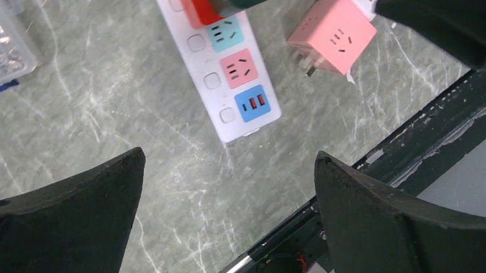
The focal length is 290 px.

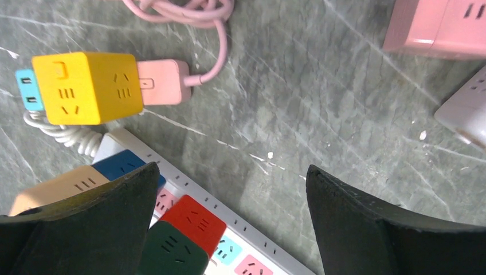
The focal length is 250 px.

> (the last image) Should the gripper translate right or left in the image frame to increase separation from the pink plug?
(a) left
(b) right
b
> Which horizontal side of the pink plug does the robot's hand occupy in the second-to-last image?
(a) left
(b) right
a
